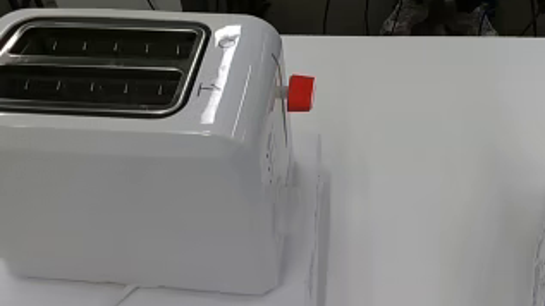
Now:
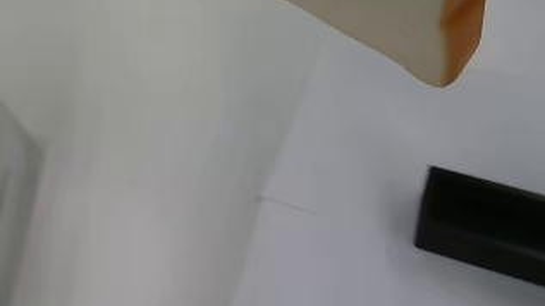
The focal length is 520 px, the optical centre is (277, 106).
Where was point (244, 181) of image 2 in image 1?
[499, 222]
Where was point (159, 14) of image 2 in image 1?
[401, 91]
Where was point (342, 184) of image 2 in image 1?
out of view
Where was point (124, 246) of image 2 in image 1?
[410, 257]
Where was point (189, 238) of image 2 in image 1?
[462, 258]
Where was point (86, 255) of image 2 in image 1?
[381, 259]
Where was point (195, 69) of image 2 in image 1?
[439, 135]
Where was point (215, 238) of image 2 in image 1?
[483, 261]
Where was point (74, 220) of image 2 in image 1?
[366, 233]
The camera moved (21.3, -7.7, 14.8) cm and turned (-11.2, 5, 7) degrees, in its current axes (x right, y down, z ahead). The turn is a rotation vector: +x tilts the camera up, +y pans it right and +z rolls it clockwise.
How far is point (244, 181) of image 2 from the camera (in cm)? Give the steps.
Same point in image 1: (499, 222)
Lens distortion: small
Without the rotation = (499, 222) rotated by (11.2, -5, -7) degrees = (449, 93)
Parallax in x = 449 - 244 = 205 px
Pixels from centre = 449 - 277 = 172 px
Depth = (focal length * move right - pixels from centre * move ahead) / parallax = (520 * 21.3 - 172 * 14.8) / 205 = (11076 - 2545.6) / 205 = 8530.4 / 205 = 41.6 cm
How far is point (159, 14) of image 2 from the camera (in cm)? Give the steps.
Same point in image 1: (401, 91)
Lens distortion: small
Without the rotation = (401, 91) rotated by (11.2, -5, -7) degrees = (348, -24)
Parallax in x = 348 - 159 = 189 px
Pixels from centre = 348 - 277 = 71 px
Depth = (focal length * move right - pixels from centre * move ahead) / parallax = (520 * 21.3 - 71 * 14.8) / 189 = (11076 - 1050.8) / 189 = 10025.2 / 189 = 53.0 cm
